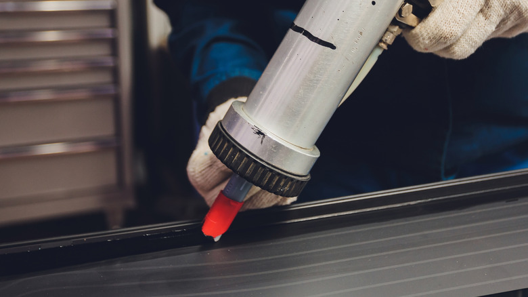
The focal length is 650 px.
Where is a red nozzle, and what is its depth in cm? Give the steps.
Location: (221, 215)
Opposite edges: (207, 235), (231, 200)
Size in pixels = sqrt((231 - 207)^2 + (235 - 200)^2) = 42 px
Physical size ≈ 3.4 cm
Depth = focal length * physical size / size in pixels = 650 * 3.4 / 42 = 52.6 cm
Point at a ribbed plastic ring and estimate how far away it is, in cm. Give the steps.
Location: (254, 166)
Opposite edges: (210, 139), (299, 193)
Size in pixels = sqrt((299 - 210)^2 + (193 - 139)^2) = 104 px
Physical size ≈ 7.7 cm
Depth = focal length * physical size / size in pixels = 650 * 7.7 / 104 = 48.1 cm
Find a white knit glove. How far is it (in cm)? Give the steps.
Location: (218, 171)
Opposite edges: (199, 135), (253, 208)
Size in pixels = sqrt((253 - 199)^2 + (208 - 135)^2) = 91 px
Physical size ≈ 8.1 cm
Depth = focal length * physical size / size in pixels = 650 * 8.1 / 91 = 57.9 cm
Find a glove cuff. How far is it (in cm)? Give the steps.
Location: (227, 93)
Opposite edges: (200, 119), (252, 78)
Size in pixels = sqrt((252 - 200)^2 + (119 - 78)^2) = 66 px
Physical size ≈ 6.5 cm
Depth = focal length * physical size / size in pixels = 650 * 6.5 / 66 = 64.0 cm
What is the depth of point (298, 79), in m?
0.48
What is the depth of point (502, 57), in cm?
70.5
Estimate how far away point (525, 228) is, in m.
0.56
